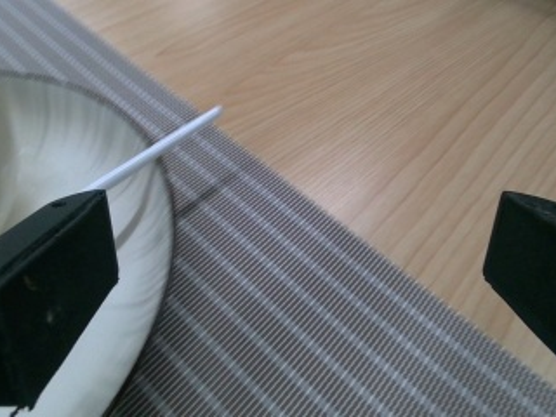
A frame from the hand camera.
Q1. What depth would a depth sensor at the camera report for the plate located at (x=141, y=287)? Roughly is fine.
A1. approximately 13 cm

Q2. How far does the camera sit from the surface at (x=155, y=18)? Roughly is fine.
A2. approximately 25 cm

Q3. Quick one: depth of the surface at (x=212, y=289)? Roughly is fine.
A3. approximately 15 cm

